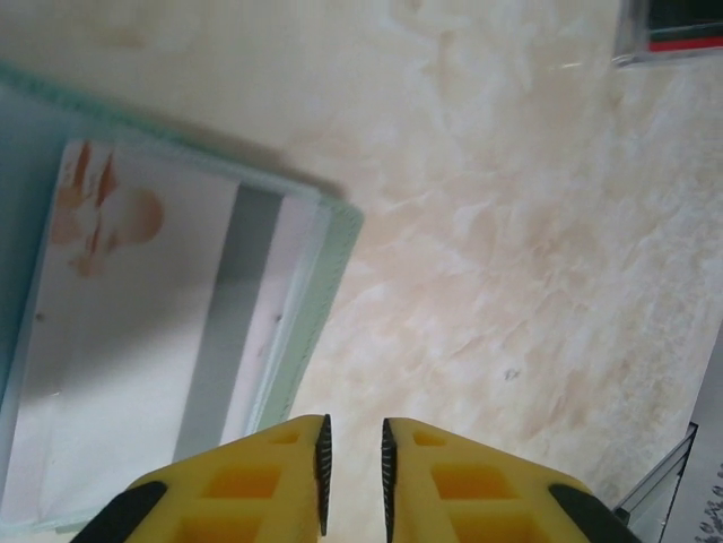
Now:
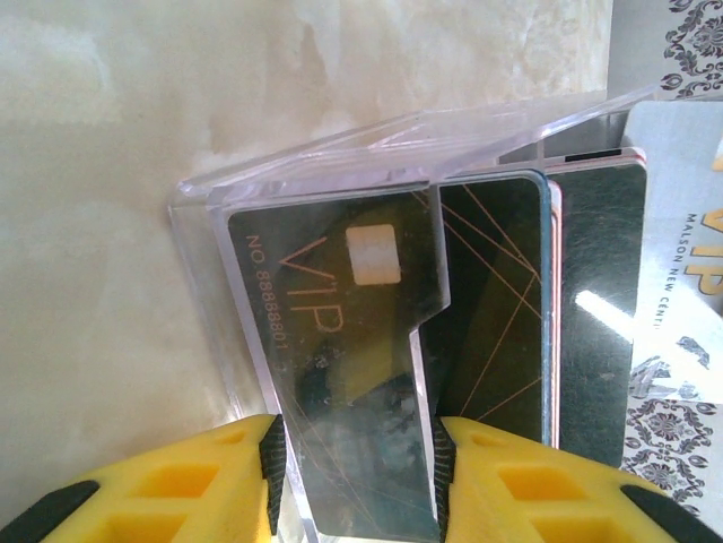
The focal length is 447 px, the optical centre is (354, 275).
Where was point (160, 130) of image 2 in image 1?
out of view
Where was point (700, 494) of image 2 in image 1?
out of view
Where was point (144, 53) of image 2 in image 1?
out of view
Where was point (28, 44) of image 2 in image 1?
out of view
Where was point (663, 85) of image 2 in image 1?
out of view
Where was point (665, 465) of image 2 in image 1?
out of view
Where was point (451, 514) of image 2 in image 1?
on the gripper
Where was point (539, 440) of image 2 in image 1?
on the gripper
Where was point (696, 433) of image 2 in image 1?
out of view
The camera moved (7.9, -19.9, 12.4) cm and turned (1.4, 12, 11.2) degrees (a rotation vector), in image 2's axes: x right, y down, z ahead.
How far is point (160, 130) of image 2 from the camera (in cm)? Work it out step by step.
Match in image 1: out of view, so can't triangulate
Depth: about 8.0 cm
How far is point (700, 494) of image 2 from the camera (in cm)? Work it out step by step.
Match in image 1: out of view, so can't triangulate
Depth: about 43.8 cm
